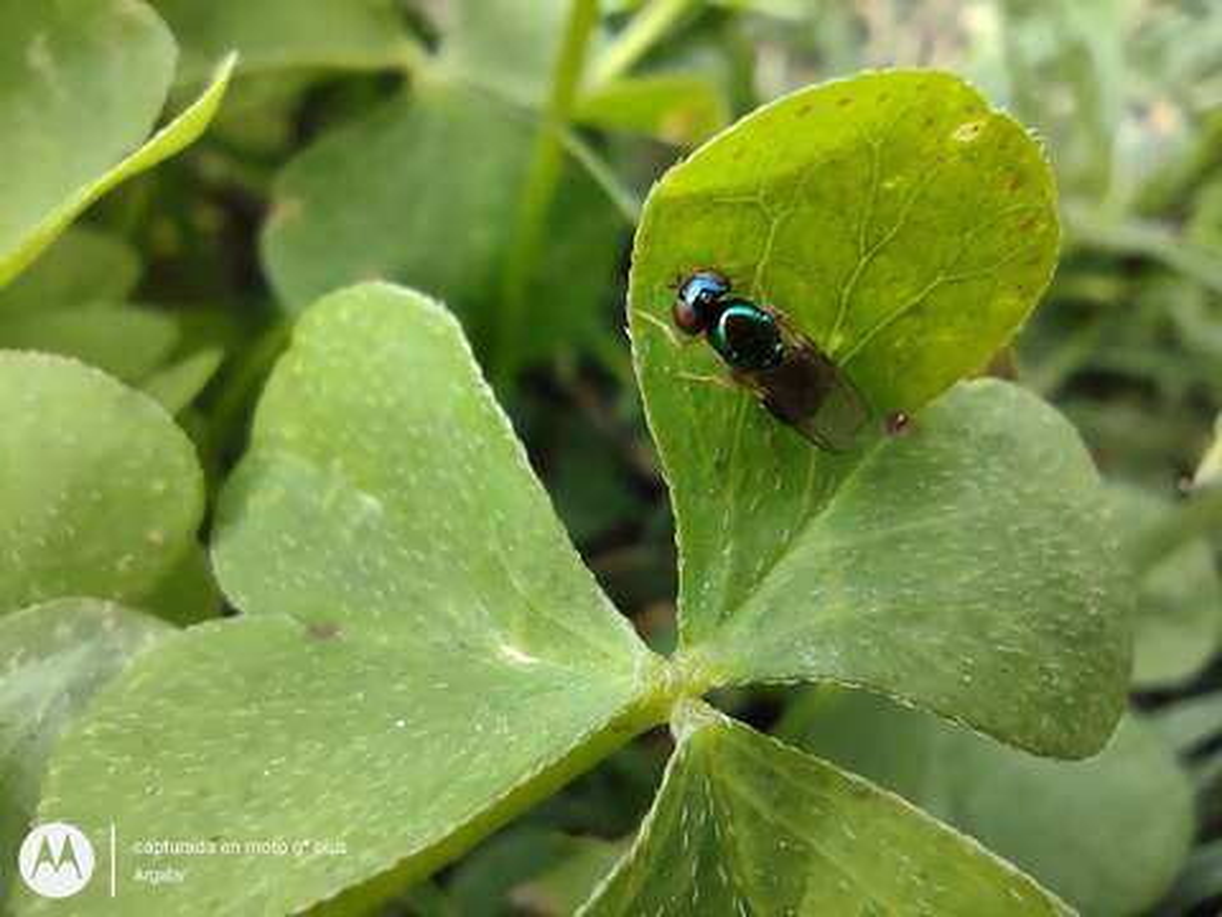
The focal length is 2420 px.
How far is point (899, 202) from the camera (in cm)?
4.6
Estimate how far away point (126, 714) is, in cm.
4.6
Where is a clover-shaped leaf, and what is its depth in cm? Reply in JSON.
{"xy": [897, 510], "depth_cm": 4.9}
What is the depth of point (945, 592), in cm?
4.8
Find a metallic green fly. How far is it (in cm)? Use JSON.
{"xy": [775, 362], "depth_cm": 4.8}
